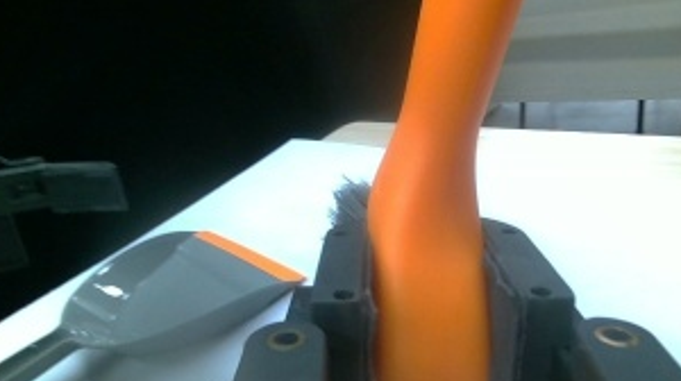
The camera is twenty-one centimetres above the work surface.
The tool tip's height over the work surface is fourteen centimetres.
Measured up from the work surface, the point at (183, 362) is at zero centimetres.
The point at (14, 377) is three centimetres above the work surface.
